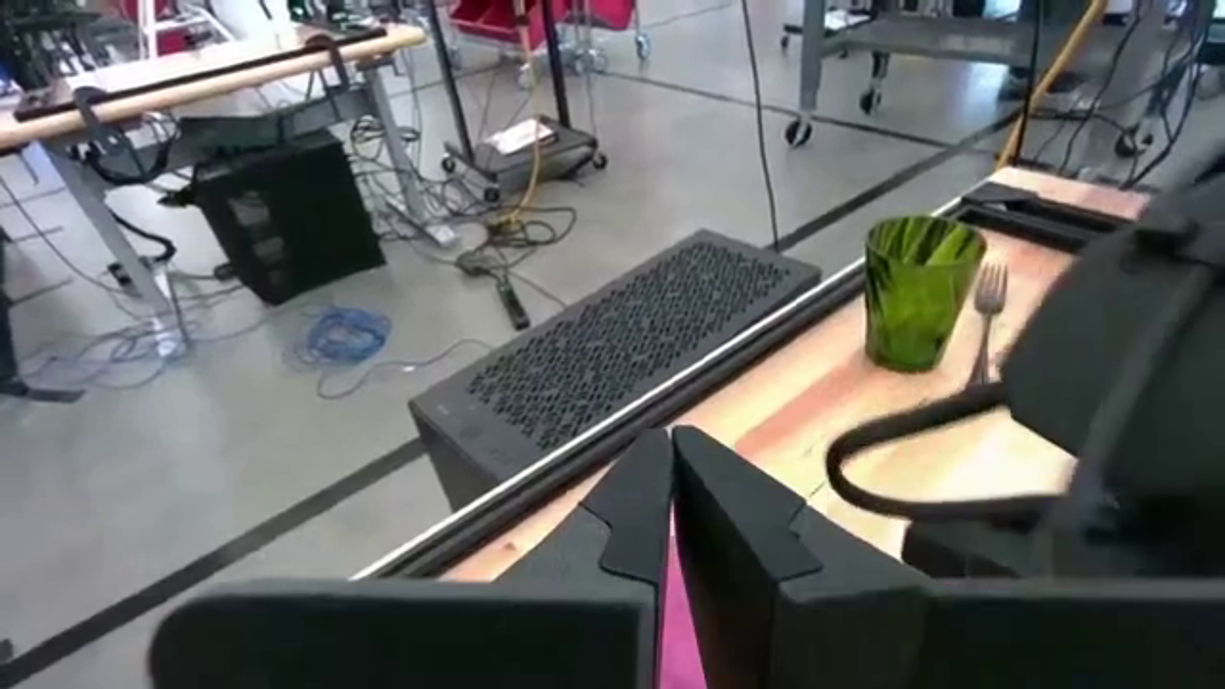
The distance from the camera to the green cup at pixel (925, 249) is 53.5 cm.
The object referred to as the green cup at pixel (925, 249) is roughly 13.2 cm long.
